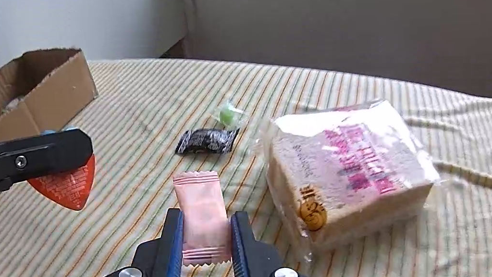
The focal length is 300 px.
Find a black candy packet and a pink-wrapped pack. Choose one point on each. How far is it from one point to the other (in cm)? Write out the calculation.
Black candy packet: pixel (202, 140), depth ≈ 24.0 cm
Pink-wrapped pack: pixel (347, 172), depth ≈ 15.6 cm
Gap across the image ≈ 8.5 cm
Depth gap = 24.0 - 15.6 = 8.4 cm
Straight-line distance = √(gap across the image² + depth gap²) = √(8.5² + 8.4²) = 12.0 cm
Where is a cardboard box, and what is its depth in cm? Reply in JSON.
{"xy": [53, 83], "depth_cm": 27.9}
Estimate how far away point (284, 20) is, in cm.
67.3
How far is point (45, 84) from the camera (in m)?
0.270
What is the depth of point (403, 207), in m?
0.150
